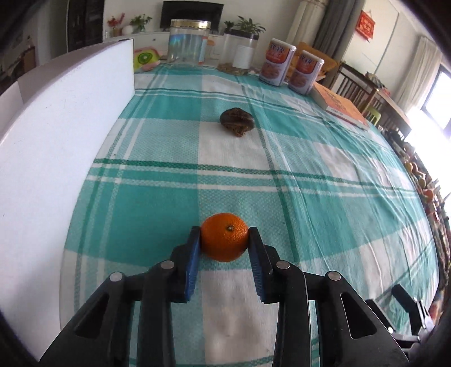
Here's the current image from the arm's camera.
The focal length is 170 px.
From the viewpoint of someone looking back toward the camera, is the book right of the small orange mandarin at <225, 236>?
no
Does the small orange mandarin at <225, 236> fail to be nearer the lens than the book?
no
Would the book mostly fit inside a crop of the image's right half?
yes
Moving straight at a fixed speed, which of the book or the small orange mandarin at <225, 236> would take the camera more seconds to touch?
the book
